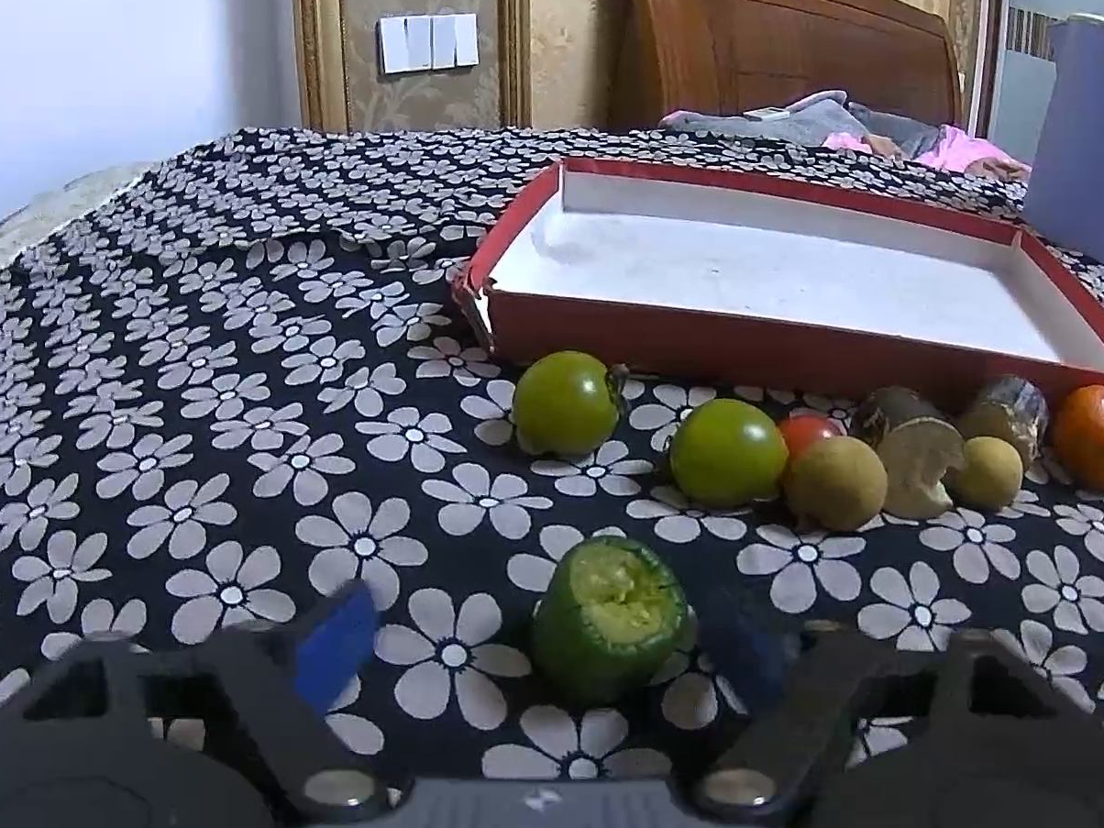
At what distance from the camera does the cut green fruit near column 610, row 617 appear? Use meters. Approximately 0.135 m.
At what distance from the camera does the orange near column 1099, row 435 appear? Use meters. Approximately 0.199 m.
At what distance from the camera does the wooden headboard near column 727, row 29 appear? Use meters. Approximately 1.244 m.
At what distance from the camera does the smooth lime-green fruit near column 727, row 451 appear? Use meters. Approximately 0.191 m.
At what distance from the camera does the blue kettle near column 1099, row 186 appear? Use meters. Approximately 0.429 m.
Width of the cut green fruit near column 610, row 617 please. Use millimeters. Approximately 35 mm.
